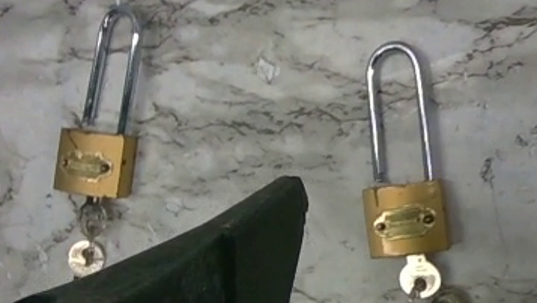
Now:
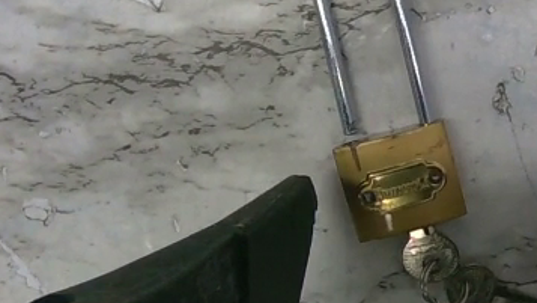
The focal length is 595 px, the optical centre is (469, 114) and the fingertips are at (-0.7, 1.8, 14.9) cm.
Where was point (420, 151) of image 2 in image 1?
[420, 199]
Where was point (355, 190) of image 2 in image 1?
[372, 220]
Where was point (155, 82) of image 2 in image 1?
[259, 129]
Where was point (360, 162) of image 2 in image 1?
[378, 201]
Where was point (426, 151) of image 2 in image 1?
[424, 199]
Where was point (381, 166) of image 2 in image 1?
[391, 205]
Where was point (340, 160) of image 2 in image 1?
[366, 198]
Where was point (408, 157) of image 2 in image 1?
[411, 202]
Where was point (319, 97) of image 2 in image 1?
[362, 153]
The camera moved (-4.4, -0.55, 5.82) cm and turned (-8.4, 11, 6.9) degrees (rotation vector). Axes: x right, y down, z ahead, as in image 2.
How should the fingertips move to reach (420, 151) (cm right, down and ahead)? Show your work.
Match in image 1: (420, 199)
Lens distortion: small
With the camera's turn undone = (420, 199) rotated by (8.4, -11, -6.9) degrees = (309, 125)
Shift in x = 309 - 420 = -111 px
Pixels from centre = 309 - 469 = -160 px
Depth = (focal length * move right - pixels from centre * move ahead) / shift = (595 * (-4.4) - (-160) * 5.82) / (-111) = (-2618 - (-931.2)) / (-111) = -1686.8 / (-111) = 15.2 cm
Right of the camera = (x - centre x) * depth / focal length = (420 - 469) * 15.2 / 595 = -1.3 cm
Down from the camera = (y - centre y) * depth / focal length = (151 - 114) * 15.2 / 595 = 0.9 cm
From the fingertips = (right, down, depth) - fingertips = (-1.3, 0.9, 15.2) - (-0.7, 1.8, 14.9) = (-0.6, -0.9, 0.3) cm
If I closed now, would that point be between the fingertips? maybe
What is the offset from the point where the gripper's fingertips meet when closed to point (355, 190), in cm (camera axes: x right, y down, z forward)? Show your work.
Match in image 1: (372, 220)
Lens distortion: small
With the camera's turn undone = (372, 220) rotated by (8.4, -11, -6.9) degrees = (261, 153)
Shift in x = 261 - 355 = -94 px
Pixels from centre = 261 - 469 = -208 px
Depth = (focal length * move right - pixels from centre * move ahead) / shift = (595 * (-4.4) - (-208) * 5.82) / (-94) = (-2618 - (-1210.56)) / (-94) = -1407.44 / (-94) = 15.0 cm
Right of the camera = (x - centre x) * depth / focal length = (355 - 469) * 15.0 / 595 = -2.9 cm
Down from the camera = (y - centre y) * depth / focal length = (190 - 114) * 15.0 / 595 = 1.9 cm
From the fingertips = (right, down, depth) - fingertips = (-2.9, 1.9, 15.0) - (-0.7, 1.8, 14.9) = (-2.2, 0.1, 0.1) cm
If I closed now, would that point be between the fingertips? maybe
